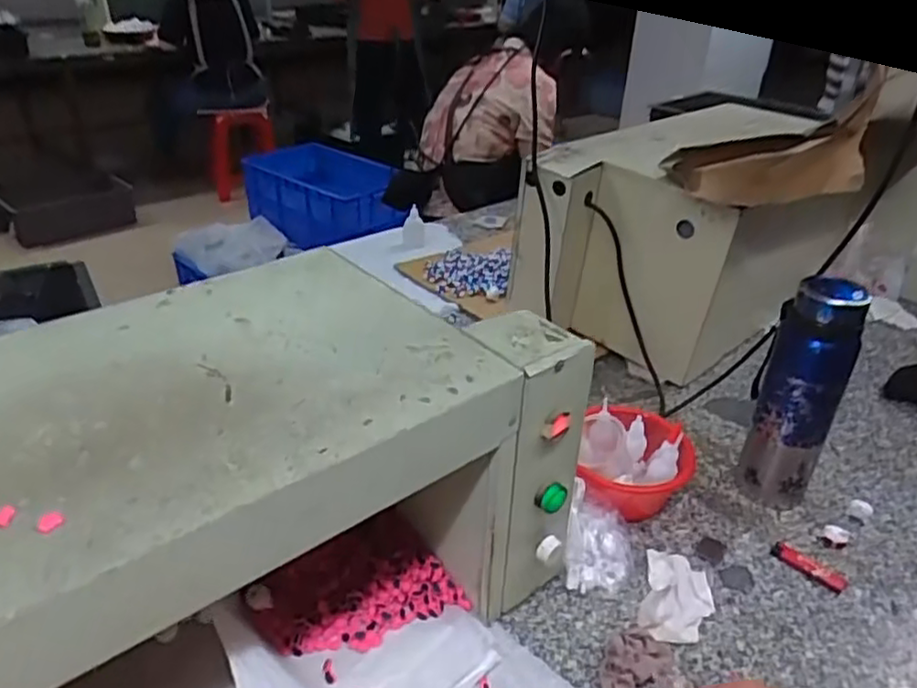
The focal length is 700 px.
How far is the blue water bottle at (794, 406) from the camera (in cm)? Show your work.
Opposite edges: (838, 277), (770, 507)
Real size ≈ 27.0 cm
Size in the image = √((838 − 770)² + (507 − 277)²) = 240 px
Depth = focal length × real size ÷ size in the image = 700 × 27.0 ÷ 240 = 78.8 cm
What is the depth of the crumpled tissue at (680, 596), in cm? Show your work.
Opposite edges: (675, 553), (675, 643)
Real size ≈ 9.0 cm
Size in the image = 643 − 553 = 90 px
Depth = focal length × real size ÷ size in the image = 700 × 9.0 ÷ 90 = 70.0 cm
